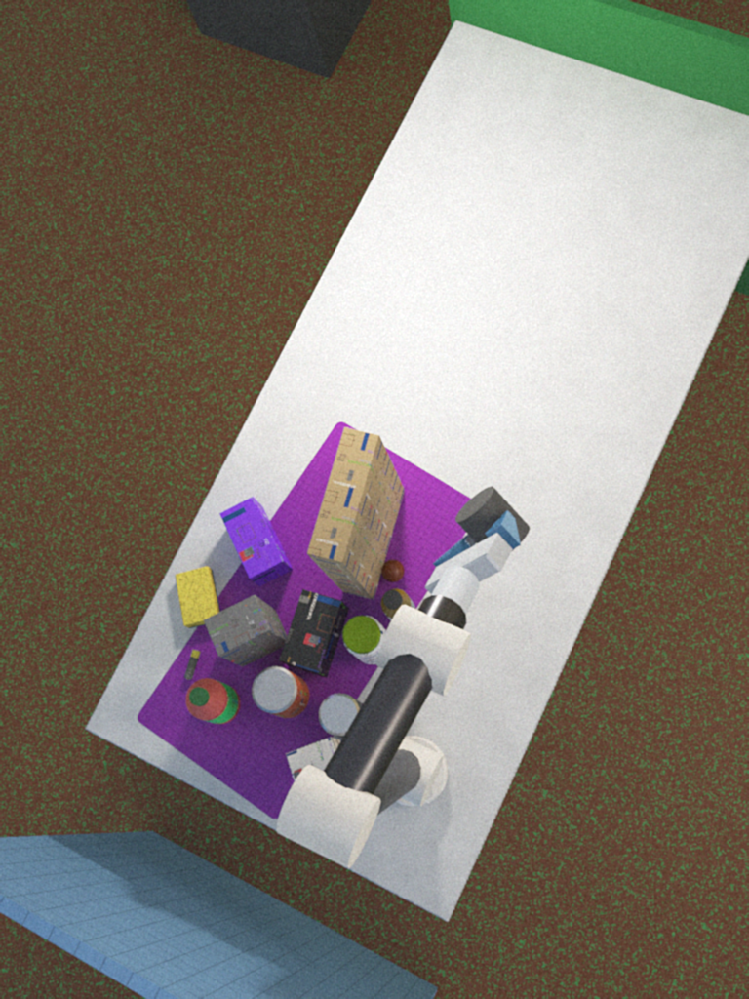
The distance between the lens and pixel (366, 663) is 1.99 metres.
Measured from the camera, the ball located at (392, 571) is 1.98 metres away.
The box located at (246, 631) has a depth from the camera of 1.87 metres.
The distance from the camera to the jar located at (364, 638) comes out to 1.86 metres.
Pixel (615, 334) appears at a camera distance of 2.07 metres.
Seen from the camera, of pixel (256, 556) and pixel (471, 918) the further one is pixel (471, 918).
